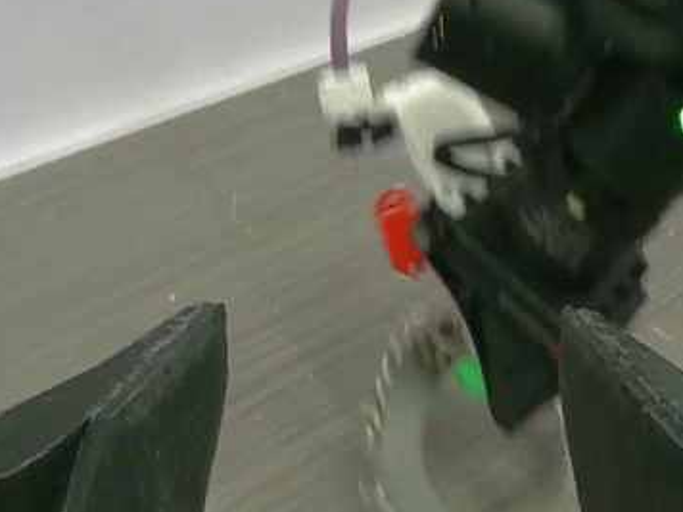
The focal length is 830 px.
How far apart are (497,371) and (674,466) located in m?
0.329

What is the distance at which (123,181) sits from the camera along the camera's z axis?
0.695 m

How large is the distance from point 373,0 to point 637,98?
1.980 feet

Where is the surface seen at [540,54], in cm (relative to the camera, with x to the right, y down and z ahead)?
(6.9, -7.0, 28.2)

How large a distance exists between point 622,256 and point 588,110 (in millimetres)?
76

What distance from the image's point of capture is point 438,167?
36.6 cm

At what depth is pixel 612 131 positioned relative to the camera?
29.4 cm

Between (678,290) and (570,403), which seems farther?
(678,290)

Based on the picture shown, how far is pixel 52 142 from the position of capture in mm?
735

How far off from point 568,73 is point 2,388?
420mm

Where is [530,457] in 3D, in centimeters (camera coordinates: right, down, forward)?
(11.2, 11.8, 48.3)

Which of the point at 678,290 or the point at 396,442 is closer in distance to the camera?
the point at 396,442

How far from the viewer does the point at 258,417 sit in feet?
1.694

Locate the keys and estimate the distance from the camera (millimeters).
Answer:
(455, 489), 472 millimeters

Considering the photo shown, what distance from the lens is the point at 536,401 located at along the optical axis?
40.4 centimetres

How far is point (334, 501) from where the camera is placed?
0.472 m

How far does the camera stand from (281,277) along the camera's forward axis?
1.980ft
